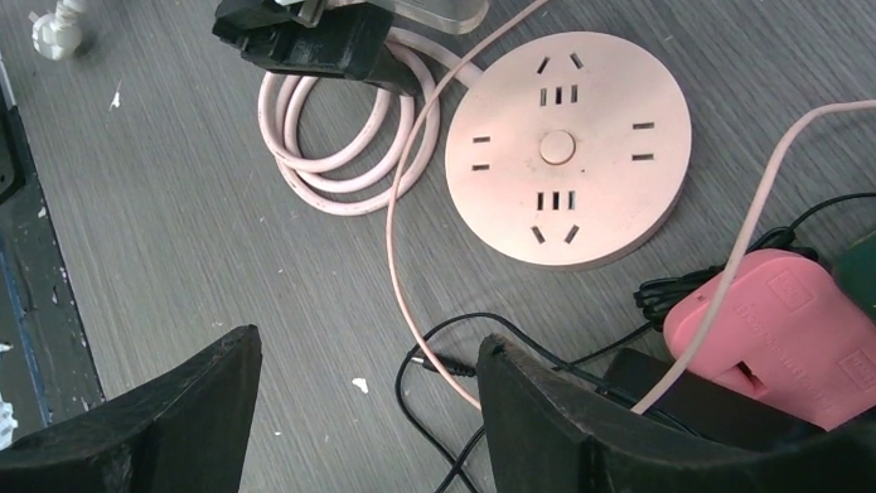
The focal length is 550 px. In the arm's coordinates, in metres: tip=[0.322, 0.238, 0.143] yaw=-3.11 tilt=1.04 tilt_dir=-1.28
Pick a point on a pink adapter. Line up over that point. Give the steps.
Pink adapter: pixel (794, 349)
Going straight down, the gripper lands at: (478, 341)
Offset right in the image ≈ 0.121 m
Offset up in the image ≈ -0.003 m
Image right, in the arm's axes = (cos(yaw), sin(yaw)) = (cos(-3.11), sin(-3.11)) = (-1.000, -0.032)
Image up, in the arm's axes = (-sin(yaw), cos(yaw)) = (0.032, -1.000)
Move = offset right · image right + offset up · image up = 0.121 · (-1.000, -0.032) + (-0.003) · (0.032, -1.000) = (-0.121, -0.001) m
Goal = tip + move = (0.322, 0.238) + (-0.121, -0.001) = (0.201, 0.237) m
Length of the move = √((-0.121)² + (-0.001)²) = 0.121 m
Lined up to begin with (within 0.02 m)? 0.121 ≥ 0.02, so no
